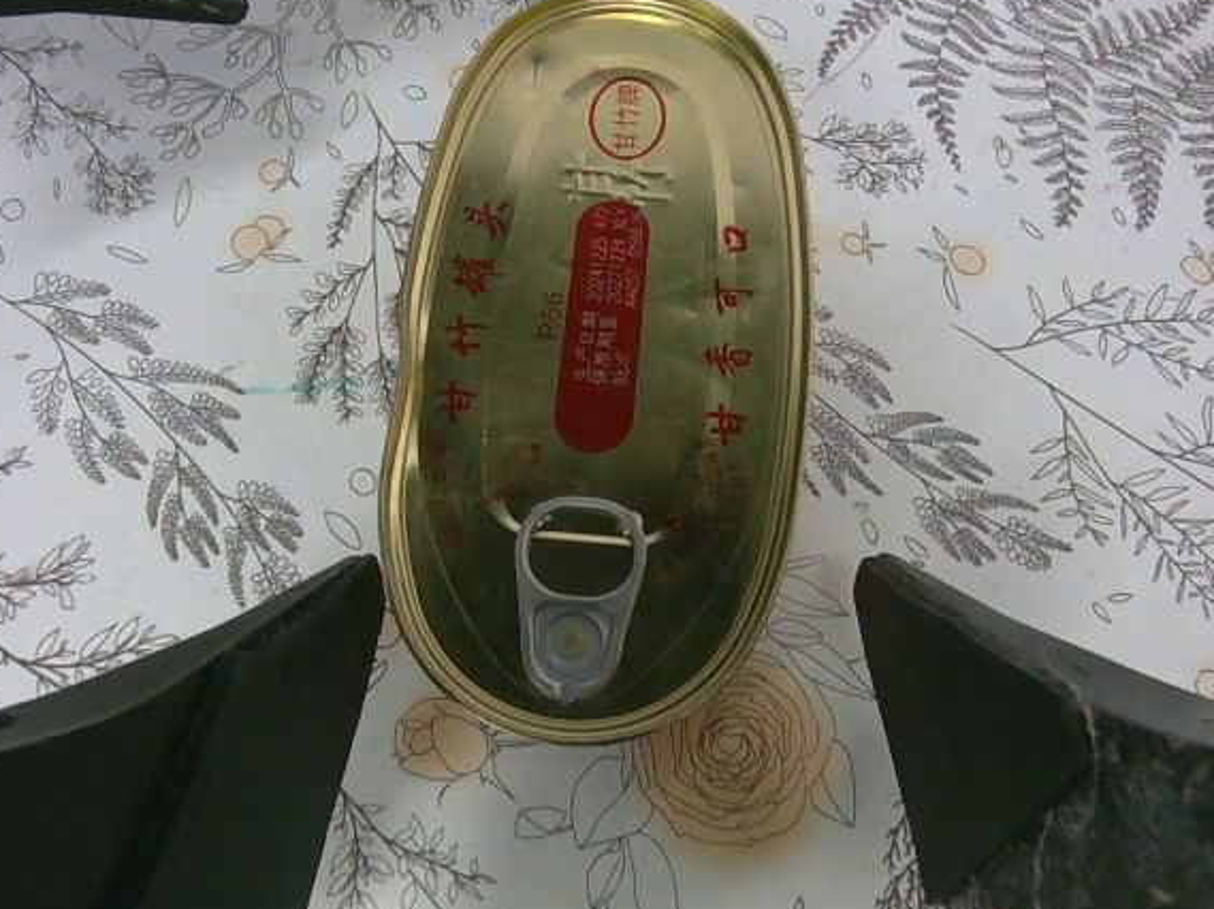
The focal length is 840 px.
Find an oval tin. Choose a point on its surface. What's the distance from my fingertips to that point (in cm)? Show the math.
Where the fingertips would meet: at (620, 577), depth ≈ 14.9 cm
Oval tin: at (596, 451), depth ≈ 14.2 cm
Forward = object depth - fingertip depth = 14.2 - 14.9 = -0.7 cm
Right of the fingertips ≈ -0.4 cm
Down from the fingertips ≈ -2.2 cm
Distance = √(forward² + right² + down²) = √((-0.7)² + (-0.4)² + (-2.2)²) = 2.3 cm
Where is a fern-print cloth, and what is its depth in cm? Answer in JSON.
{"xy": [1050, 137], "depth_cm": 21.0}
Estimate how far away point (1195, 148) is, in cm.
20.9
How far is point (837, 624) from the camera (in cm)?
17.2
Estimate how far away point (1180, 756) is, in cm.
6.4
